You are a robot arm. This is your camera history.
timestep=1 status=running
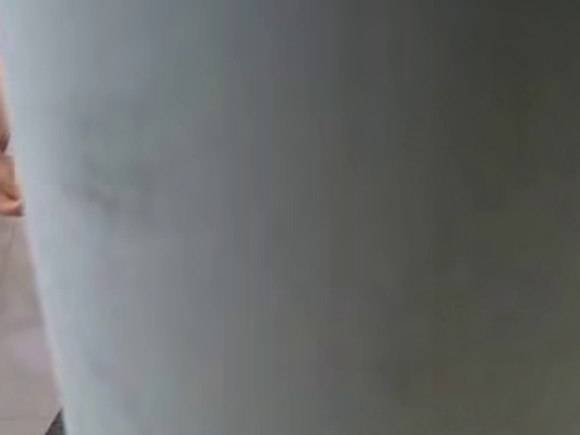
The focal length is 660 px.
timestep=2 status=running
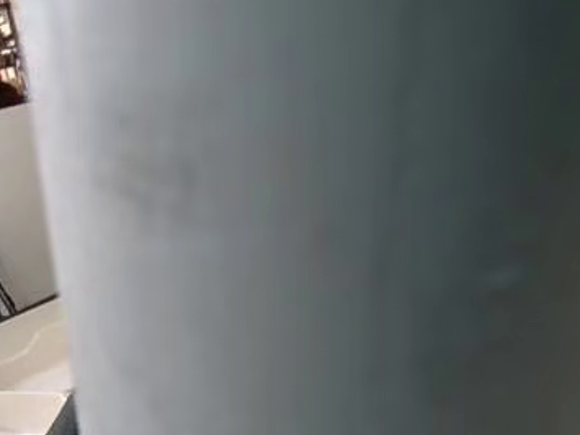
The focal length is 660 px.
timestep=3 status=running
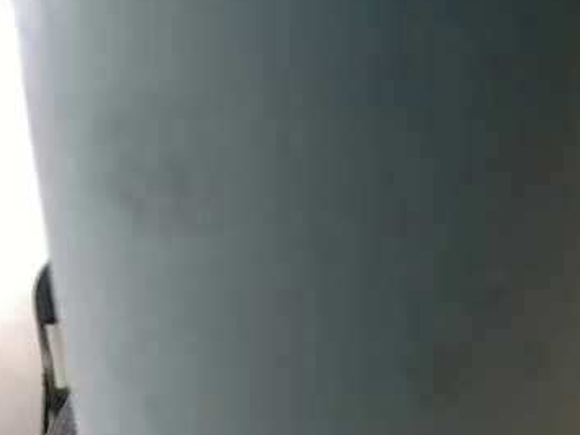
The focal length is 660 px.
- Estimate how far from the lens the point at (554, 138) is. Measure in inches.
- 1.7 inches.
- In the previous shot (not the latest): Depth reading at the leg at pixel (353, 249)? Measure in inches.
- 1.8 inches.
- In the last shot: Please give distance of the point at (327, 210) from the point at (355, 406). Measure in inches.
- 0.6 inches.
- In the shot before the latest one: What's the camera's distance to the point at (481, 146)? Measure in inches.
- 1.8 inches.
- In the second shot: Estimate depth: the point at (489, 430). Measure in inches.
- 2.1 inches.
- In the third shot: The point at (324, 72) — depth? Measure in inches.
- 1.6 inches.
